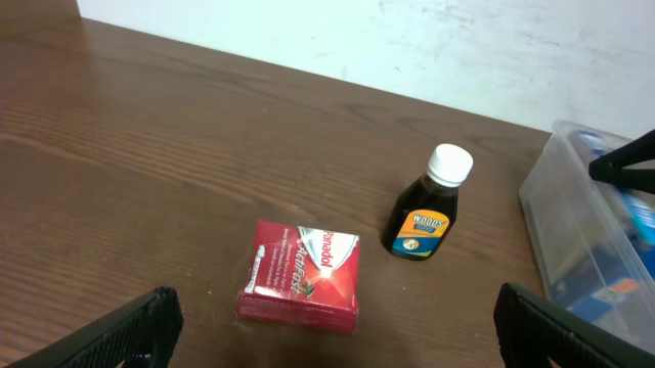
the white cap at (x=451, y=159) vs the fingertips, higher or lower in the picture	higher
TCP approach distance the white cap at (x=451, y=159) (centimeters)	16.3
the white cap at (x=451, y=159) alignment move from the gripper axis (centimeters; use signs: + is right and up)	(9.2, -2.1)
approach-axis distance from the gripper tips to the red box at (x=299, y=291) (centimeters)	10.4
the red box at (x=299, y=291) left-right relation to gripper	left
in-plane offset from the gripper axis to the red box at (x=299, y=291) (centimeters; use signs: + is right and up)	(-2.1, -9.6)
